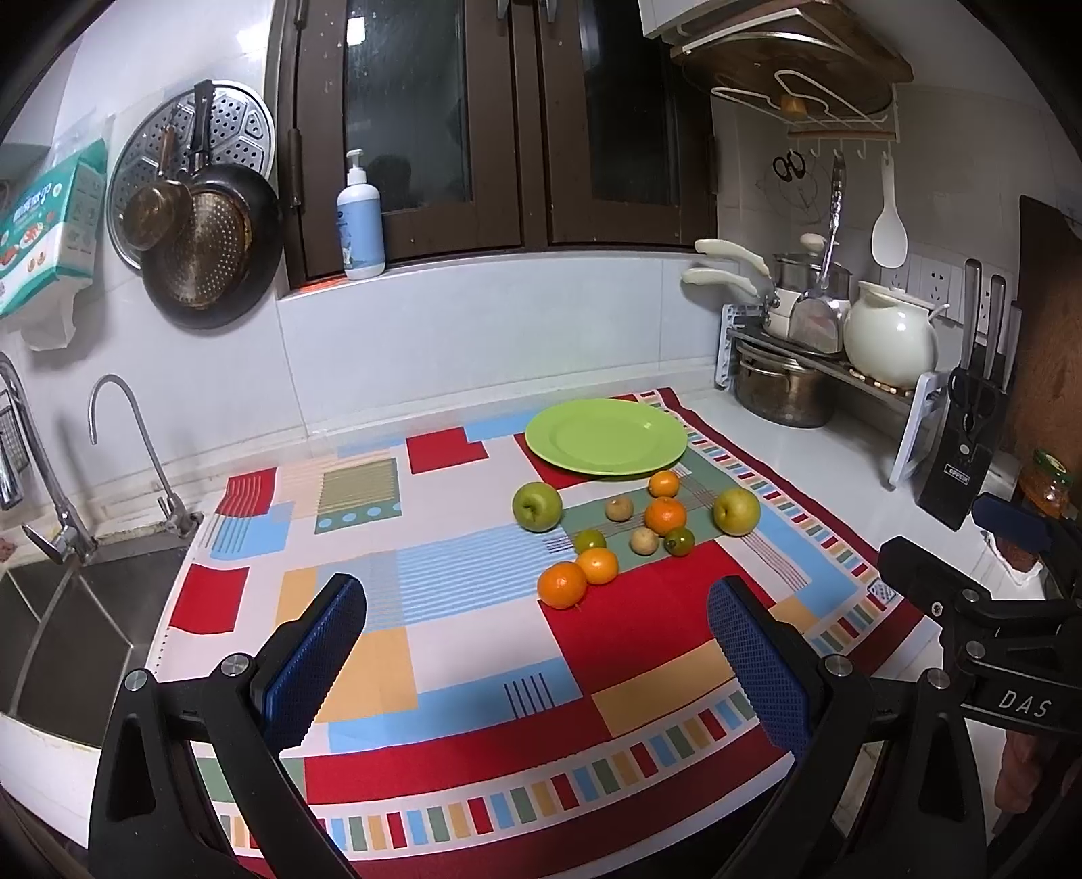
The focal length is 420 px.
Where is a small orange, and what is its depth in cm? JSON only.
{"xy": [561, 584], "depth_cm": 31.3}
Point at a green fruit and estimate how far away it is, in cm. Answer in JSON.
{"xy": [535, 505], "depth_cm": 39.6}
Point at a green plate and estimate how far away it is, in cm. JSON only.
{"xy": [599, 437], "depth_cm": 57.6}
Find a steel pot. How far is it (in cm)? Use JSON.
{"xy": [783, 392], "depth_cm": 57.7}
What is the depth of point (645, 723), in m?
0.23
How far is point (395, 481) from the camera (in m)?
0.51
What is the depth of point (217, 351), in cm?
44.1
